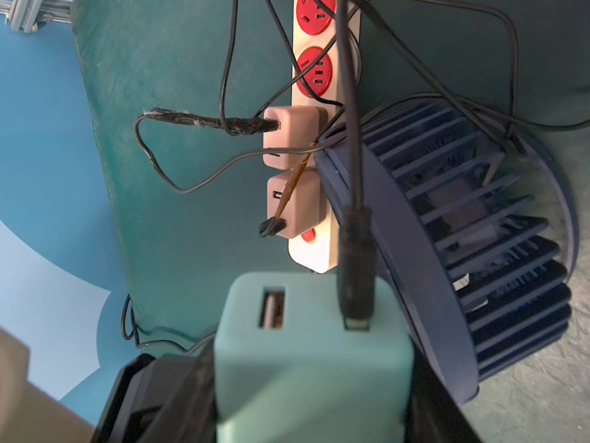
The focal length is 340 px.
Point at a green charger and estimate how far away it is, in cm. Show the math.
Position in the image: (311, 379)
Edges: (215, 378), (410, 380)
Apparent size = √((410 - 215)² + (380 - 378)²) = 195 px
Real size ≈ 4.1 cm
Distance from the camera = focal length × real size / apparent size = 340 × 4.1 / 195 = 7.1 cm
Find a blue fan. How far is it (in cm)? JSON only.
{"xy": [474, 272], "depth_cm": 14.0}
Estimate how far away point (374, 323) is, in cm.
7.8
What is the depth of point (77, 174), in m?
0.678
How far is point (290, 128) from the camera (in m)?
0.234
